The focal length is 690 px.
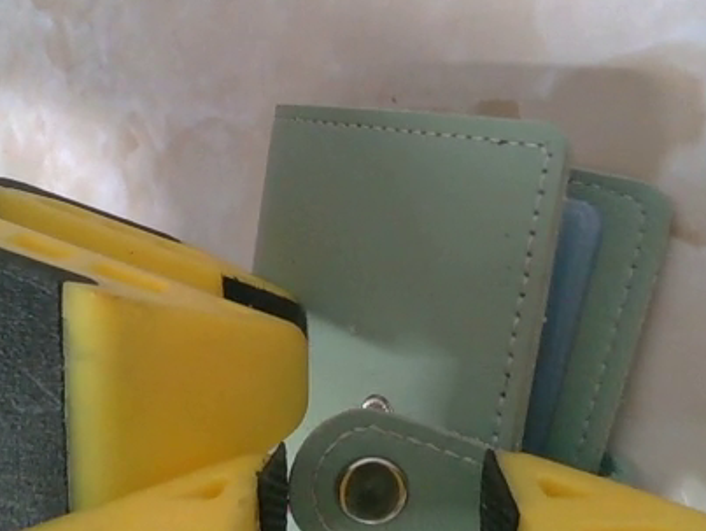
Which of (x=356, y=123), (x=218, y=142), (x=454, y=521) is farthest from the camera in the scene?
(x=218, y=142)

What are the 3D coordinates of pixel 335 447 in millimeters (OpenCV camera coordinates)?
(-2, 25, 97)

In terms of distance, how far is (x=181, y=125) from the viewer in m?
0.192

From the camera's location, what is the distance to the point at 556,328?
0.107 meters

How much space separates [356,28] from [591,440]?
9.3cm

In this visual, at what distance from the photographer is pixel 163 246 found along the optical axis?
13.4cm

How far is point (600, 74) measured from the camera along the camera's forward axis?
0.352 feet

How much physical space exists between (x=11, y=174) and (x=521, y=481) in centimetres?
26.1

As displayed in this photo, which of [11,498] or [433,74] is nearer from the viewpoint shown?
[11,498]

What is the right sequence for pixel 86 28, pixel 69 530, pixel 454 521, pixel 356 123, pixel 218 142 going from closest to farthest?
pixel 69 530
pixel 454 521
pixel 356 123
pixel 218 142
pixel 86 28

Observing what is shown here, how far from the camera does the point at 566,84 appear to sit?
111mm

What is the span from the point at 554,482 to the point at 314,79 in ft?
0.342

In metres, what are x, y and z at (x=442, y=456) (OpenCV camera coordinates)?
(0.012, 0.026, 0.096)

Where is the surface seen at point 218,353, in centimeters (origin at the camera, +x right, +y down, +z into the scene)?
(-1.7, 1.1, 9.1)

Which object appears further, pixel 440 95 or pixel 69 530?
pixel 440 95

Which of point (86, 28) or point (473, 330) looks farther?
point (86, 28)

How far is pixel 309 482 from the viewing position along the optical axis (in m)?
0.098

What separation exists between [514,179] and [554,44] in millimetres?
29

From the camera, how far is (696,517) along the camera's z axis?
0.071m

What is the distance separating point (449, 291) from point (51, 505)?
0.061 meters

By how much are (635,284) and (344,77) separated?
0.251 feet

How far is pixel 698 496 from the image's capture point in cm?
9.9

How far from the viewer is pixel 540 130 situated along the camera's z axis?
0.097m
